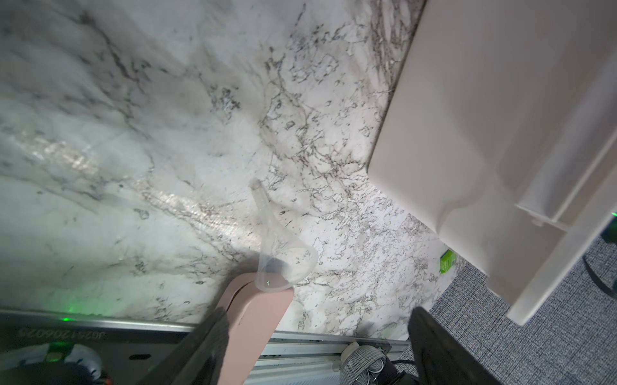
[request] How far apart are pixel (162, 372) and pixel (396, 348) in real space, point to point?
1: 1.275m
2: 0.776m
3: 2.095m
4: 3.442m
[reply] 2
[request] Give the depth of pixel (162, 372) relative to the camera.
1: 0.063m
2: 0.094m
3: 0.139m
[reply] 1
[request] closer one? pixel (315, 212) / pixel (254, 112)
1: pixel (315, 212)
2: pixel (254, 112)
[reply] 2
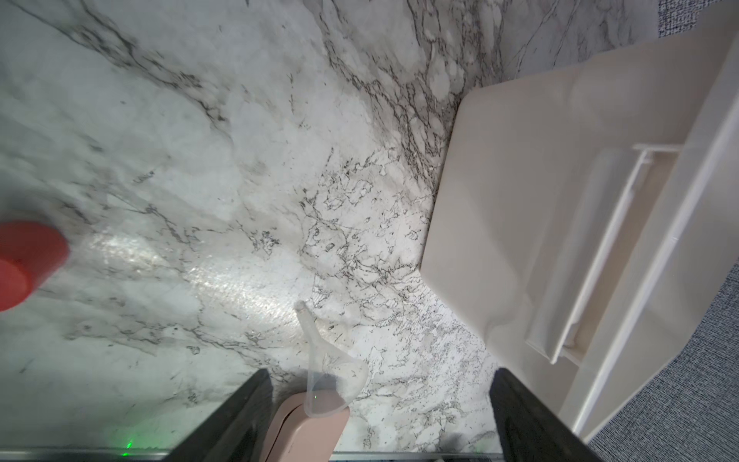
[request] How far apart are pixel (533, 103) and pixel (335, 280) in real space, point to point?
1: 0.093m
2: 0.198m
[reply] 2
[request] Give the depth of pixel (101, 317) relative to the camera.
1: 0.296m
2: 0.160m
[reply] 2
[request] closer one? pixel (504, 104) / pixel (667, 370)
1: pixel (504, 104)
2: pixel (667, 370)
[reply] 1
